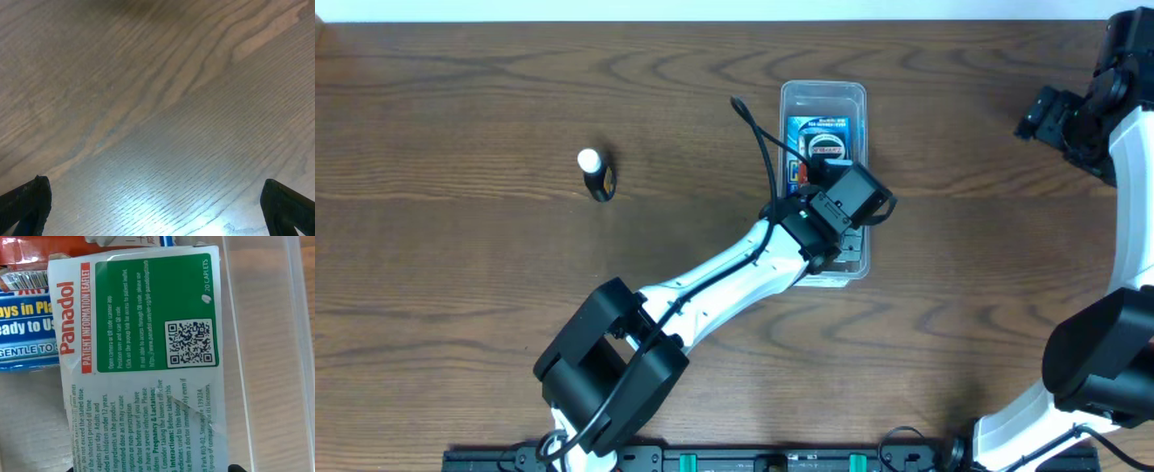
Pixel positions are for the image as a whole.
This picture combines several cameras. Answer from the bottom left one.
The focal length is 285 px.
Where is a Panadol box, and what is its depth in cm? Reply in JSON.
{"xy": [143, 388], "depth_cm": 8.0}
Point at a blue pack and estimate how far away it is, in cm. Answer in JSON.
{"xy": [12, 319], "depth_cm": 13.1}
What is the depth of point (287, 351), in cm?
19.6
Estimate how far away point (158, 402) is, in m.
0.079
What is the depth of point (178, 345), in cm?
7.9
